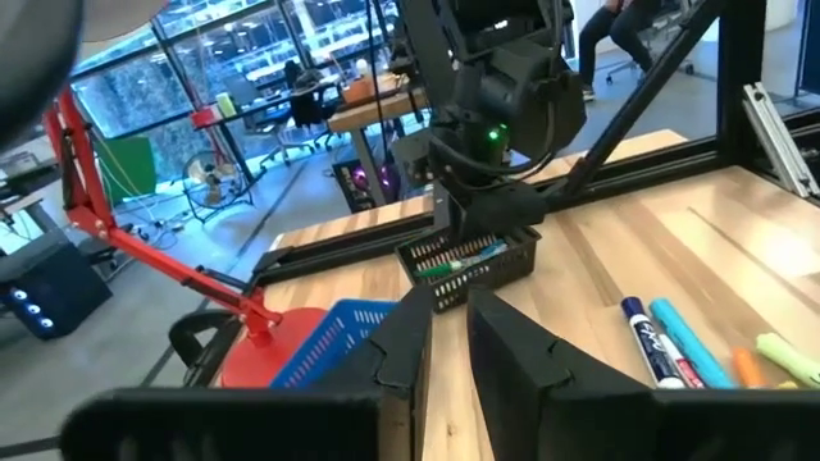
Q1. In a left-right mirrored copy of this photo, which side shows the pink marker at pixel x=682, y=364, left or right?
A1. Left

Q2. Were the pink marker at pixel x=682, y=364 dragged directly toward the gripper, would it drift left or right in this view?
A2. Left

